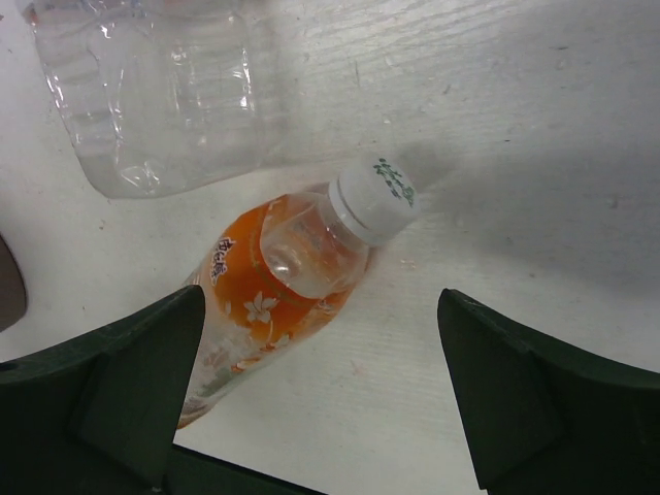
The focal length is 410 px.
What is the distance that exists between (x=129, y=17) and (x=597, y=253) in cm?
21.1

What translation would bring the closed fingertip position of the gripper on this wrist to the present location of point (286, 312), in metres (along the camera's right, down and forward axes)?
(-0.012, 0.006, 0.001)

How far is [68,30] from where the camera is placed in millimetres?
150

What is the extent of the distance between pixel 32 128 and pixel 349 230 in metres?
0.242

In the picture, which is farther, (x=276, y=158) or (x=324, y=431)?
(x=324, y=431)

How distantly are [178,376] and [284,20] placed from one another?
0.141 metres

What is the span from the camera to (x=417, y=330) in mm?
201

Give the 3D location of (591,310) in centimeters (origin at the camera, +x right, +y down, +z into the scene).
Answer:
(10.5, 2.6, 16.1)

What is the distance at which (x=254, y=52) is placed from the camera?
17.5 cm

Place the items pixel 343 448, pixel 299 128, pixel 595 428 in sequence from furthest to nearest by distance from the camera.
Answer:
pixel 343 448 > pixel 299 128 > pixel 595 428

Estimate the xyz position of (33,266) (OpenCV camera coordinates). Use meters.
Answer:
(-0.249, 0.017, 0.340)

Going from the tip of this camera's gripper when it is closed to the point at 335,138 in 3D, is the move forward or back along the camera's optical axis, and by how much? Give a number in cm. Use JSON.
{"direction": "forward", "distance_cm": 2.7}

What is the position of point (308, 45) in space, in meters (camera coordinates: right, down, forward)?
(-0.008, -0.081, 0.164)

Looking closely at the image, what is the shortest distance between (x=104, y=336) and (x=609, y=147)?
16.3cm

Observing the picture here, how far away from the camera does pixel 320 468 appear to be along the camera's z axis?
0.944ft

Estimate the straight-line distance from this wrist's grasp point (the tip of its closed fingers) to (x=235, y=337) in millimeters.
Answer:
41

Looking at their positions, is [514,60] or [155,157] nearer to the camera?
[514,60]

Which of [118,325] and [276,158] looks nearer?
[118,325]

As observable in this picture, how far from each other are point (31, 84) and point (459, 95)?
25.2cm

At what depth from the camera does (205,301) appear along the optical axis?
0.162 m

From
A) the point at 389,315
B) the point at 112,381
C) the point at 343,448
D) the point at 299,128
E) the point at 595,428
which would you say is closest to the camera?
the point at 595,428

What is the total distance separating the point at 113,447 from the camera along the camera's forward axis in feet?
0.285

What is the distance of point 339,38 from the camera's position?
0.517 feet

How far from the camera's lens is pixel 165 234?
251 mm

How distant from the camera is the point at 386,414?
0.235 metres

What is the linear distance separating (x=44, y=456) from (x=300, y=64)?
0.508 feet

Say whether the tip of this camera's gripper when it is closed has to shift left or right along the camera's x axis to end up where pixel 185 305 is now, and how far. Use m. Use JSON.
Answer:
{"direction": "left", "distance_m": 0.043}
